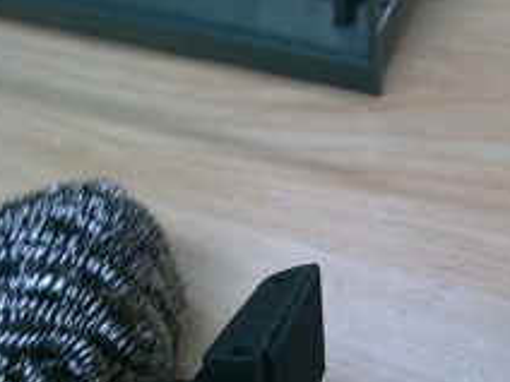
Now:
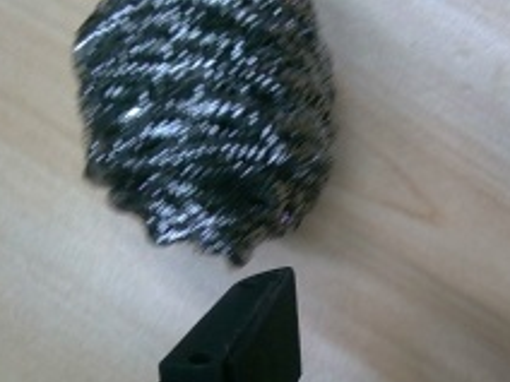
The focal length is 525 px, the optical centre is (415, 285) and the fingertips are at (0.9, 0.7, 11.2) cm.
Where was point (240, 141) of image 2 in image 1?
[59, 311]
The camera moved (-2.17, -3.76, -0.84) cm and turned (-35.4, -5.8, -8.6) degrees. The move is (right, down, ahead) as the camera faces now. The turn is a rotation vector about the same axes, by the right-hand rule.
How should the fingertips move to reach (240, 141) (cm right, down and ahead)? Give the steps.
Match in image 1: (59, 311)
Lens distortion: small
With the camera's turn undone = (59, 311) rotated by (35.4, 5.8, 8.6) degrees = (94, -102)
Disparity in y = -102 - 141 = -243 px
Pixels from centre = -102 - 285 = -387 px
Depth = (focal length * move down - pixels from centre * move ahead) / disparity = (525 * (-3.76) - (-387) * (-0.84)) / (-243) = (-1974 - 325.08) / (-243) = -2299.08 / (-243) = 9.5 cm
Right of the camera = (x - centre x) * depth / focal length = (240 - 415) * 9.5 / 525 = -3.2 cm
Down from the camera = (y - centre y) * depth / focal length = (141 - 285) * 9.5 / 525 = -2.6 cm
From the fingertips = (right, down, depth) - fingertips = (-3.2, -2.6, 9.5) - (0.9, 0.7, 11.2) = (-4.1, -3.3, -1.7) cm
Between the fingers? no
